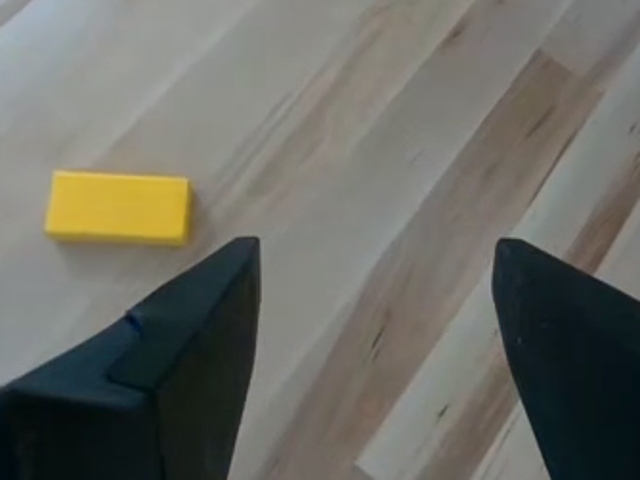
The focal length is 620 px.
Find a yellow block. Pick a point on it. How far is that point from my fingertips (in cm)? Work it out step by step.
Where the fingertips would meet: at (388, 271), depth ≈ 11.0 cm
Yellow block: at (115, 203), depth ≈ 27.8 cm
Ahead = object depth − fingertip depth = 27.8 − 11.0 = 16.8 cm
Right of the fingertips ≈ -10.7 cm
Down from the fingertips ≈ -0.1 cm
Distance = √(ahead² + right² + down²) = √(16.8² + (-10.7)² + (-0.1)²) = 19.9 cm
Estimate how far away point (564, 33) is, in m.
0.350
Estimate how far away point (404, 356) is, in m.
0.285
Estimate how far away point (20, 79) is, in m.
0.307
